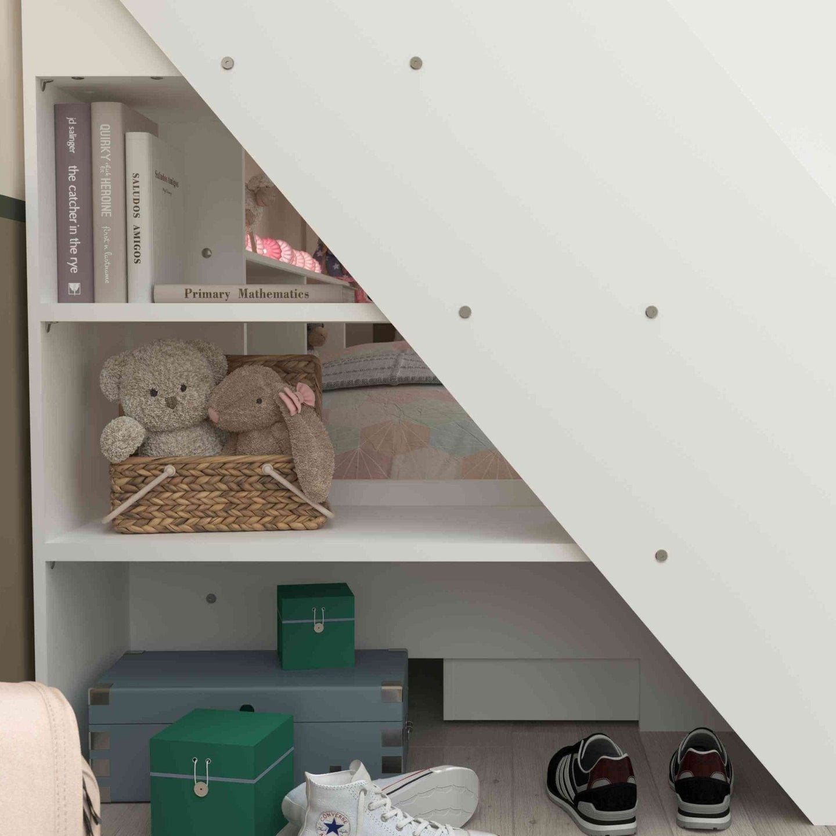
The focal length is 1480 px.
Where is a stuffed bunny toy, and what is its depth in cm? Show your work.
Position in the image: (273, 424)
Edge pixels: (225, 379), (332, 476)
Span in the image = sqrt((332 - 225)^2 + (476 - 379)^2) = 144 px
Physical span ≈ 17.5 cm
Depth = focal length * physical span / span in the image = 1480 * 17.5 / 144 = 179.9 cm
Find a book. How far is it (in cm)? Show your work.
Position in the image: (252, 292)
Edge pixels: (154, 292), (353, 292)
Span in the image = 353 - 154 = 199 px
Physical span ≈ 23.1 cm
Depth = focal length * physical span / span in the image = 1480 * 23.1 / 199 = 171.8 cm
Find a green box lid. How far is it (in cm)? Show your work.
Position in the image: (222, 745)
Edge pixels: (150, 752), (292, 737)
Span in the image = sqrt((292 - 150)^2 + (752 - 737)^2) = 143 px
Physical span ≈ 15.6 cm
Depth = focal length * physical span / span in the image = 1480 * 15.6 / 143 = 161.5 cm
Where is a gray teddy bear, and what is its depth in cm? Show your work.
Position in the image: (162, 400)
Edge pixels: (115, 461), (207, 343)
Span in the image = sqrt((207 - 115)^2 + (461 - 343)^2) = 150 px
Physical span ≈ 18.0 cm
Depth = focal length * physical span / span in the image = 1480 * 18.0 / 150 = 177.6 cm
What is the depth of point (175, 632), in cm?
196.8
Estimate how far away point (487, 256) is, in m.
1.652
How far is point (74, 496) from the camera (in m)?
1.793
